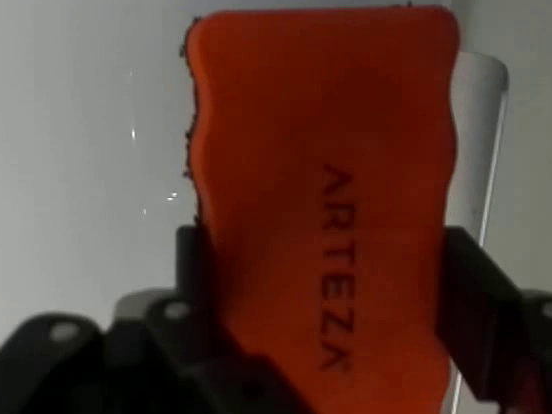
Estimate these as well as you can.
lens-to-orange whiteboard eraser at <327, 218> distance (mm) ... 157
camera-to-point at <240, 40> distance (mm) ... 147
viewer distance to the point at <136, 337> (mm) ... 122
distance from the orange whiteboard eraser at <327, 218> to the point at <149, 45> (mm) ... 81
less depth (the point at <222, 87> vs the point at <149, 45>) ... point at <222, 87>
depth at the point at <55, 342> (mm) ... 110
